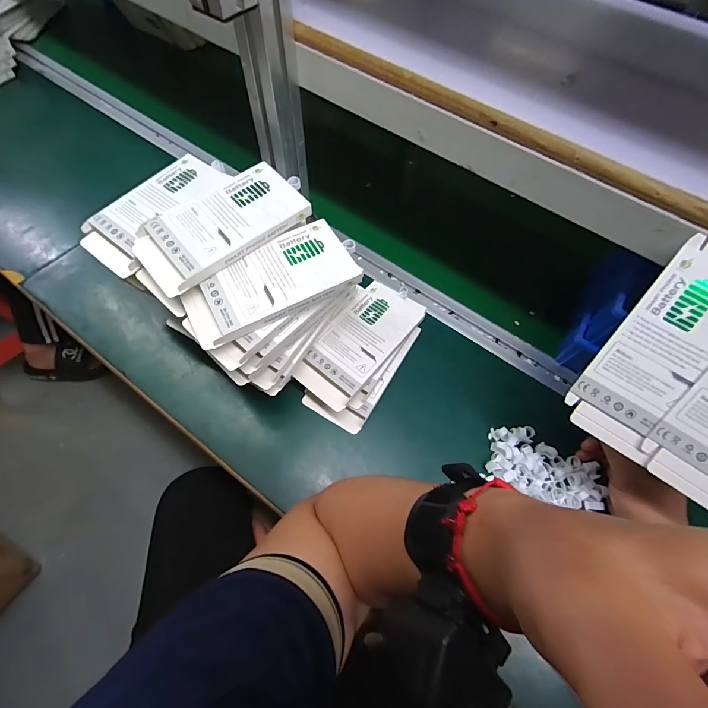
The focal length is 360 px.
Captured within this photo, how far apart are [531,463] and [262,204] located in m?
0.376

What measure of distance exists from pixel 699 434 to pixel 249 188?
0.425 m

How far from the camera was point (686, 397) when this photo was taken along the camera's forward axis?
0.267 metres

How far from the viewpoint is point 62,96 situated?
669mm

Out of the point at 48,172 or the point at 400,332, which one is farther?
the point at 48,172

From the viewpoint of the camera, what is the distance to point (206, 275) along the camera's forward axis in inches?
12.26

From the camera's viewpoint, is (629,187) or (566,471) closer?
(629,187)

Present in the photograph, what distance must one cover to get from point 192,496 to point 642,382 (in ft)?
2.046

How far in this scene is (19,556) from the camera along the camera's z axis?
2.886ft

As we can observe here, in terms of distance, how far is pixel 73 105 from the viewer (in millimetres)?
674

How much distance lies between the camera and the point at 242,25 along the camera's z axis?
12.76 inches

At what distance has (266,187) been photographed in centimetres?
34.4

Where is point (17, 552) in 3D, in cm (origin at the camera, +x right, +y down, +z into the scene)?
(-82.4, 48.7, 87.4)

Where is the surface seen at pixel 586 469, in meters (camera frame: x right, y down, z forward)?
(0.249, 0.124, 0.382)

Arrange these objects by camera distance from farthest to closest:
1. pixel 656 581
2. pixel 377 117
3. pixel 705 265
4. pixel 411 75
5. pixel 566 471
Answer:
pixel 377 117
pixel 566 471
pixel 411 75
pixel 705 265
pixel 656 581

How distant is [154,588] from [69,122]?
828mm

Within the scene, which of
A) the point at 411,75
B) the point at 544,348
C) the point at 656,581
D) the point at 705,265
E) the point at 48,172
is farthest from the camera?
the point at 48,172

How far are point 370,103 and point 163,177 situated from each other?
34.5 centimetres

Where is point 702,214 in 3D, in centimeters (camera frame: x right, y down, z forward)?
(25.1, -10.0, 25.7)

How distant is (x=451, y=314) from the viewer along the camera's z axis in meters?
0.480

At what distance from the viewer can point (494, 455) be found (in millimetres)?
389

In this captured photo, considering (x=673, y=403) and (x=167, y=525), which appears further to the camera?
(x=167, y=525)

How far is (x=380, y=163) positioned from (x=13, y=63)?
68.3 centimetres
